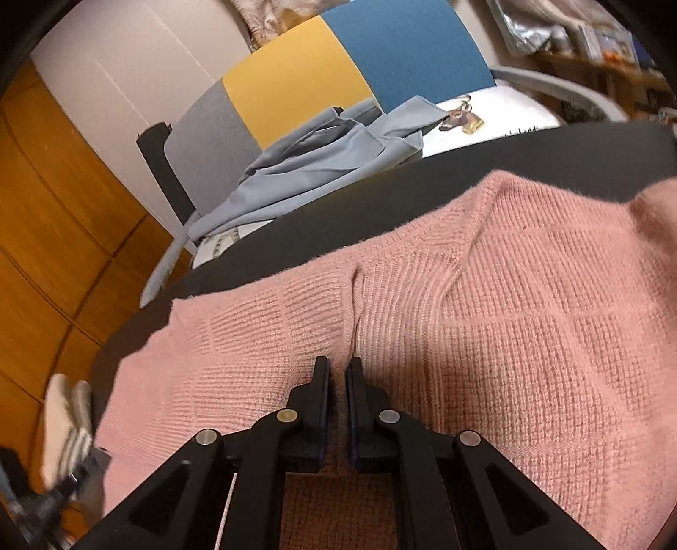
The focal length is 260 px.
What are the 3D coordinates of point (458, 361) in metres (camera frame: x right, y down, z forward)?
(0.051, 0.027, 0.099)

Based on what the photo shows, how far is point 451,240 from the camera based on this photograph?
0.13 metres

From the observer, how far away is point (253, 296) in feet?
0.55

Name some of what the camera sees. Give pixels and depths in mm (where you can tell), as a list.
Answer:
- chair [339, 68]
- dark table [381, 199]: 229 mm
- pink sweater [466, 305]: 111 mm

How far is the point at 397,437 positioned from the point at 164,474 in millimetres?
70

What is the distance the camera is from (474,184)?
180 millimetres

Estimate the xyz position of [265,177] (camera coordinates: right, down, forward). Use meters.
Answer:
(-0.189, -0.311, 0.616)

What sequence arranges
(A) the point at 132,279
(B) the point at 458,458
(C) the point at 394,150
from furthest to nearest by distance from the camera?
(A) the point at 132,279, (C) the point at 394,150, (B) the point at 458,458

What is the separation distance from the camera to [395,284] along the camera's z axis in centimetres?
13.3

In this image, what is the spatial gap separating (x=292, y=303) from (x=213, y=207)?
2.956 feet

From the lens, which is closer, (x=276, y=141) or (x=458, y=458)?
(x=458, y=458)

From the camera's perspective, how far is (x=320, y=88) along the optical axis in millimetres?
566

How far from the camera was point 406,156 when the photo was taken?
1.406 ft

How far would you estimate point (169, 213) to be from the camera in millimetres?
1206

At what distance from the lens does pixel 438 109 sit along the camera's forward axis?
44.3 cm

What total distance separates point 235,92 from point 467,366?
912 millimetres

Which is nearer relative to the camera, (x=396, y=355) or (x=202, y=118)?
(x=396, y=355)

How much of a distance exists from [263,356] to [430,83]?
78.9 cm
